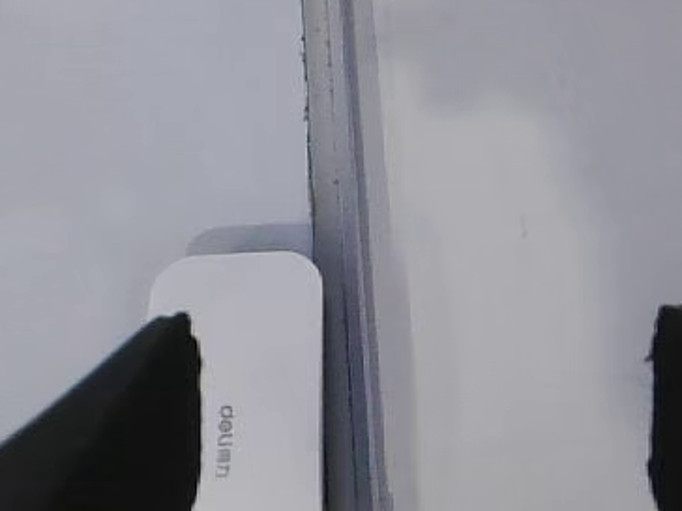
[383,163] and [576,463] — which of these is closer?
[576,463]

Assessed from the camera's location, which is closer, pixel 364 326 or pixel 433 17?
pixel 364 326

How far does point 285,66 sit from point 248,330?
0.413 feet

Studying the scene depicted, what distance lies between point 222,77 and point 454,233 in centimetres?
12.1

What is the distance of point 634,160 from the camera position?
1.220 feet

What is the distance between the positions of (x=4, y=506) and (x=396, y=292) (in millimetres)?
290

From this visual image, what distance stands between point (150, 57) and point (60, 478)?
342 mm

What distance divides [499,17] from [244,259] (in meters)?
0.159

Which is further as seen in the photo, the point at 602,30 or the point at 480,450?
the point at 602,30

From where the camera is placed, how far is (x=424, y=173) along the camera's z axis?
38.0 centimetres

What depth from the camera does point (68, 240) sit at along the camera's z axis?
38.3cm

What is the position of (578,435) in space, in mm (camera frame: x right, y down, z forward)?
(88, 67, 343)

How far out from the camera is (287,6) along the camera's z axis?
404 mm

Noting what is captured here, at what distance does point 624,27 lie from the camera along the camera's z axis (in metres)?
0.390

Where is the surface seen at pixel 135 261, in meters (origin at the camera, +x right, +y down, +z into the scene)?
(-0.081, 0.002, 0.376)

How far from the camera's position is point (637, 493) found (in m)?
0.335

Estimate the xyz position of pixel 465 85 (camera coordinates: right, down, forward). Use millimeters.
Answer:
(54, -74, 390)

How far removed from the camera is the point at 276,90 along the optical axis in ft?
1.288

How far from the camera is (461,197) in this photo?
0.375 m

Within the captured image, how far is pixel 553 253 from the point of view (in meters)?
0.364

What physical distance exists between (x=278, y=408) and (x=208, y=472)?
2.9 centimetres
